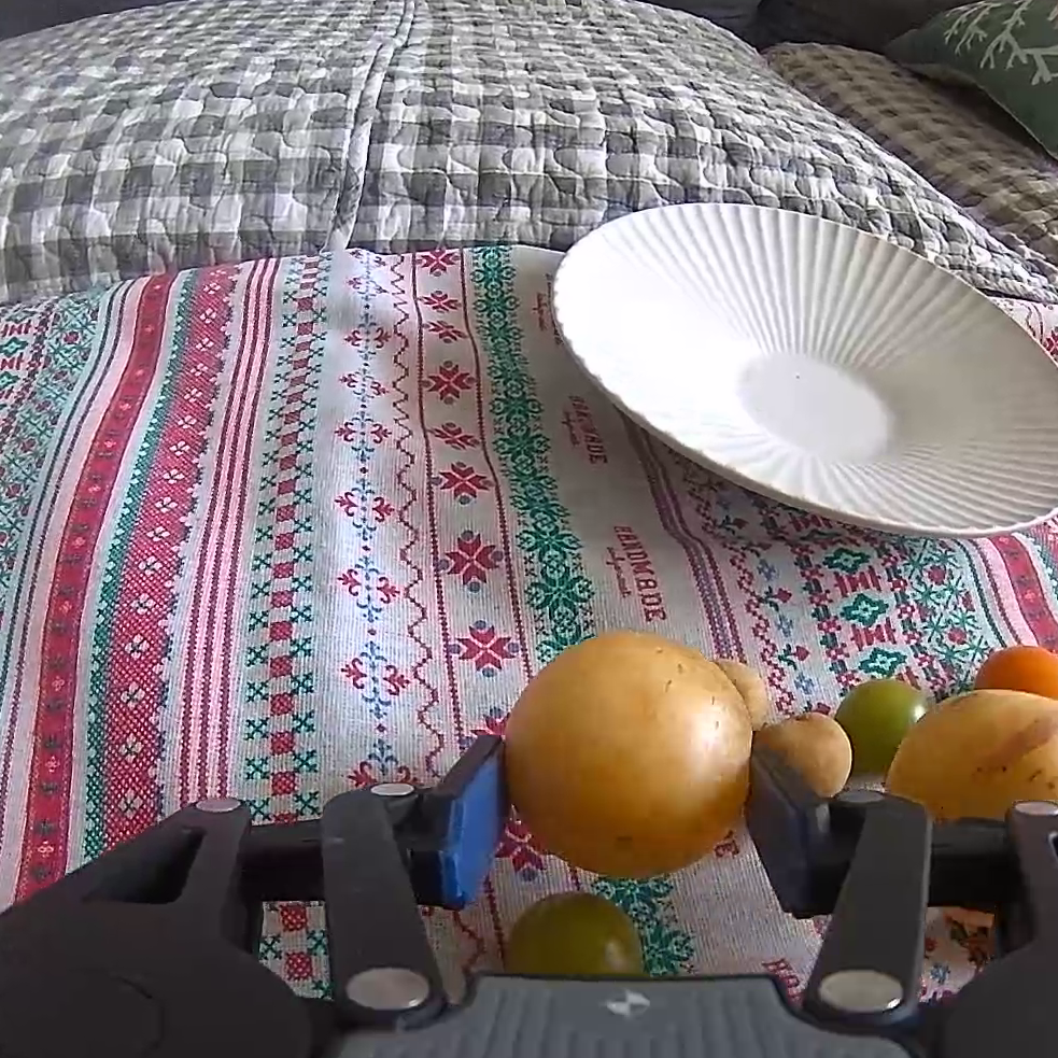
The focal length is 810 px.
The tan round fruit @ 629,736 measures 45 millimetres across.
